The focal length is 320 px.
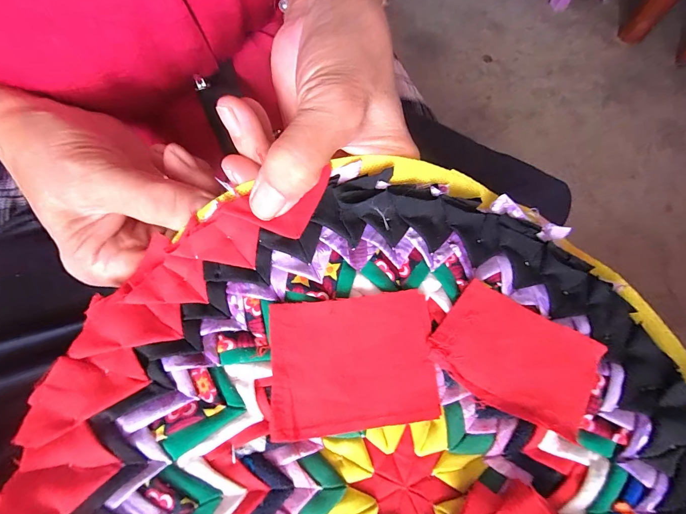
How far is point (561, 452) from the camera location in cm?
13.4

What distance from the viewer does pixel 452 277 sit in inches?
6.20

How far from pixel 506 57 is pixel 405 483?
193.7cm

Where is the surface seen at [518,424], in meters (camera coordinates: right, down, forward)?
(0.075, 0.072, 0.138)

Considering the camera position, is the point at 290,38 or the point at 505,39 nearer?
the point at 290,38

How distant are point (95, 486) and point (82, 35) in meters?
0.20

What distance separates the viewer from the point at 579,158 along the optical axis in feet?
4.80

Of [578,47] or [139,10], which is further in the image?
[578,47]

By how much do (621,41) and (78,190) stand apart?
202.9 cm

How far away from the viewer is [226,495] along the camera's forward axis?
0.13m

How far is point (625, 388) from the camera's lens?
0.463 ft

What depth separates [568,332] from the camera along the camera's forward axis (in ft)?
0.49

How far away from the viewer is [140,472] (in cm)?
12.5

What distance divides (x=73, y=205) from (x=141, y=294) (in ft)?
0.17

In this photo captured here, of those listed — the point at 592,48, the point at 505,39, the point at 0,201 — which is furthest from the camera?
the point at 505,39

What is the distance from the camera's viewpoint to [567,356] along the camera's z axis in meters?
0.15

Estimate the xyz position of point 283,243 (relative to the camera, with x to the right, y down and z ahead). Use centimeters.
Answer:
(-2.8, -0.6, 14.8)

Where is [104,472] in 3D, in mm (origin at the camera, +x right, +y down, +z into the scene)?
(-91, 83, 122)

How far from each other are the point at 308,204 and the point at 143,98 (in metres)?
0.14

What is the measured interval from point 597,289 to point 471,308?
0.06m

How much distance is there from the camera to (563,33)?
1453mm

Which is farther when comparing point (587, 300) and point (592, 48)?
point (592, 48)

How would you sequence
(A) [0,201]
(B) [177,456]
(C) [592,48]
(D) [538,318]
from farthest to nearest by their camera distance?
1. (C) [592,48]
2. (A) [0,201]
3. (D) [538,318]
4. (B) [177,456]
